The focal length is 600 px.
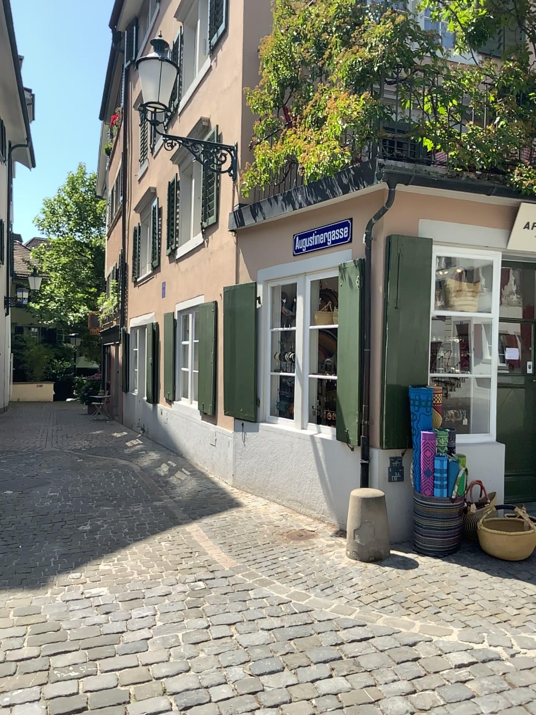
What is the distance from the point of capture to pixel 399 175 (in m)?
4.80

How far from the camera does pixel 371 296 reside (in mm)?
4809

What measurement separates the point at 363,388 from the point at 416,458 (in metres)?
0.69

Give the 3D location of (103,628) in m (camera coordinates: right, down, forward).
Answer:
(-0.93, 1.54, 3.37)

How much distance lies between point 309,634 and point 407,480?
1899 millimetres

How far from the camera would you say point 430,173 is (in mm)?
4758

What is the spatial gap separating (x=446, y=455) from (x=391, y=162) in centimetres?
235

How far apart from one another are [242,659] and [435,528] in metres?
2.06

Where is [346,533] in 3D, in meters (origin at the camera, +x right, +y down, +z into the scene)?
(0.58, 1.35, 4.51)

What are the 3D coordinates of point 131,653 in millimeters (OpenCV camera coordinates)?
(-718, 1552, 3109)

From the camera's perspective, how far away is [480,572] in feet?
13.5

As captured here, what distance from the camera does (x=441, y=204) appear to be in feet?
15.9

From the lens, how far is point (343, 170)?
5.00 m

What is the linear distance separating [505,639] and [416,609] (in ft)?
1.75

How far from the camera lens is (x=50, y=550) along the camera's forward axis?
4.66 metres

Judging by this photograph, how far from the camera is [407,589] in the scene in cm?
385

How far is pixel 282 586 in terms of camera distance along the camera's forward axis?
388cm
